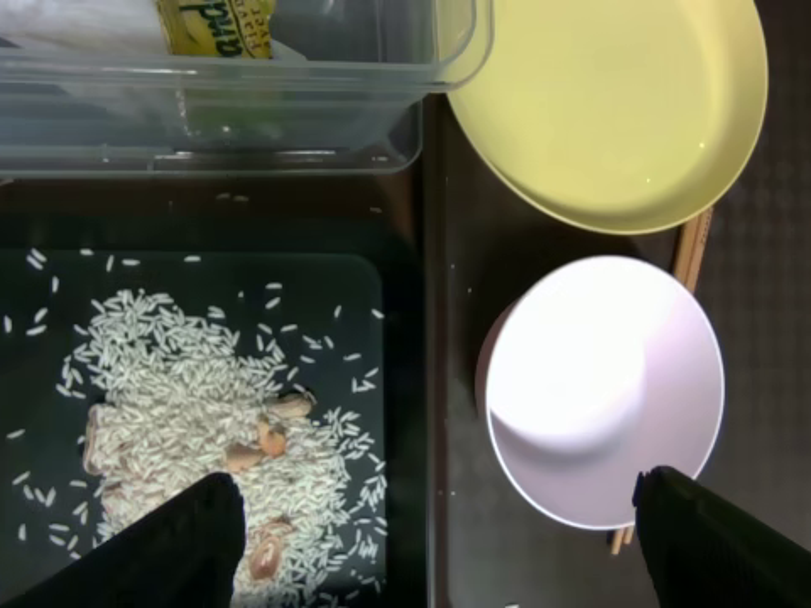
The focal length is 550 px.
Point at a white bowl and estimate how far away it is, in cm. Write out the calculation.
Location: (602, 365)
Edge pixels: (502, 464), (703, 315)
Apparent size = sqrt((703 - 502)^2 + (464 - 315)^2) = 250 px
True size ≈ 12.2 cm
Distance = focal length * true size / apparent size = 550 * 12.2 / 250 = 26.8 cm
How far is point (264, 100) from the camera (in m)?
0.173
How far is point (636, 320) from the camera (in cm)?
28.1
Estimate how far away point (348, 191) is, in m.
0.254
